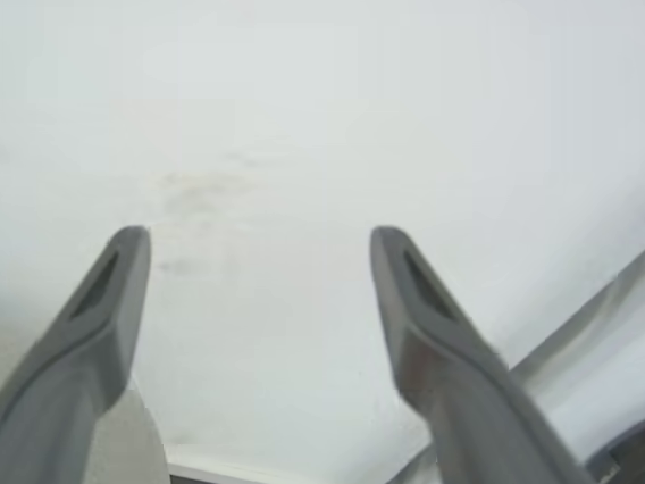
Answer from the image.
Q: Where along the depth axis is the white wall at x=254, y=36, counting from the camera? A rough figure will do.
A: approximately 0.46m
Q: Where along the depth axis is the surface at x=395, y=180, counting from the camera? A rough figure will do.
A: approximately 0.59m
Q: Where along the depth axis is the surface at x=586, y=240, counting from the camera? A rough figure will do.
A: approximately 0.72m
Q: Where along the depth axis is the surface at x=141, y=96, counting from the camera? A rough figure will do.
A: approximately 0.46m
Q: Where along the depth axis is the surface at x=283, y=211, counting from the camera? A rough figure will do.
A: approximately 0.57m
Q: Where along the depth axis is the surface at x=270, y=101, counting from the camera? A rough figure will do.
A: approximately 0.50m
